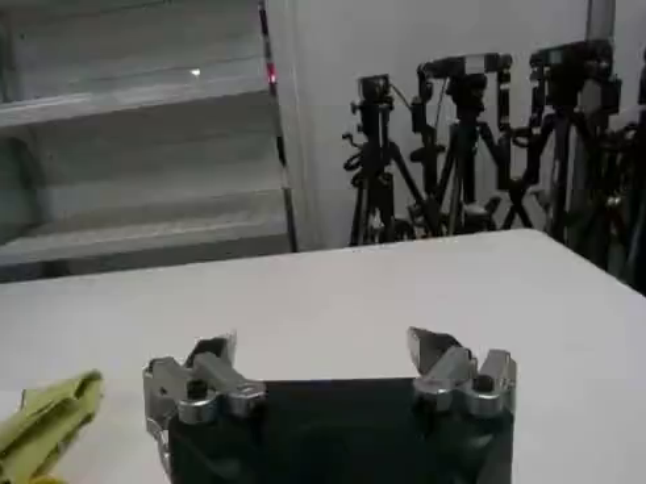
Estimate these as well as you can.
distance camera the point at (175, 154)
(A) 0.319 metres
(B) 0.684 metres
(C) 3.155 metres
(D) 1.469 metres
(D) 1.469 metres
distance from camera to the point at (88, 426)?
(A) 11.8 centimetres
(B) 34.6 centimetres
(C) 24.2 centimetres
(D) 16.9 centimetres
(B) 34.6 centimetres
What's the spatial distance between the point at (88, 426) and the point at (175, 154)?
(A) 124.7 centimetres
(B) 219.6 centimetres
(A) 124.7 centimetres
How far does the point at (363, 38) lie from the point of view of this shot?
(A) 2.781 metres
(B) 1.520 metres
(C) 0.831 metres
(B) 1.520 metres
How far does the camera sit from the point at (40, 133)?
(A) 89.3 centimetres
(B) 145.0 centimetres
(B) 145.0 centimetres
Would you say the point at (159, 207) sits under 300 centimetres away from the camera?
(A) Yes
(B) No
(A) Yes
